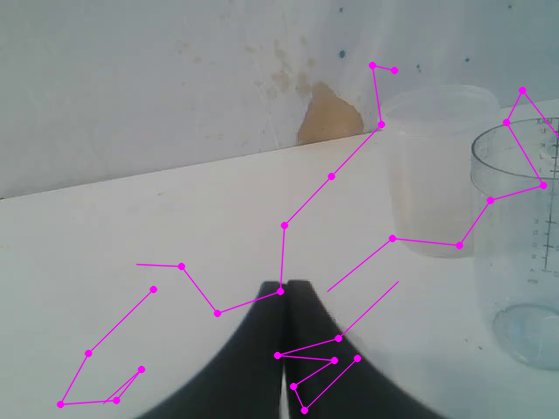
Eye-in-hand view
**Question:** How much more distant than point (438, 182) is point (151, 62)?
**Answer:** It's 252 mm deeper.

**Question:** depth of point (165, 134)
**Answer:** I'd estimate 677 mm.

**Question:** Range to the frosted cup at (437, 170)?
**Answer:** That's 359 mm.

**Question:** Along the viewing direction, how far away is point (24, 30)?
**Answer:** Roughly 589 mm from the viewpoint.

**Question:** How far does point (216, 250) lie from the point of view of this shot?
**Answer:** I'd say 486 mm.

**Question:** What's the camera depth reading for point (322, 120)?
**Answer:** Roughly 678 mm.

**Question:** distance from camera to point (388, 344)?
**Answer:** 333 mm, roughly.

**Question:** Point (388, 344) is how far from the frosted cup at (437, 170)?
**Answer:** It comes to 146 mm.

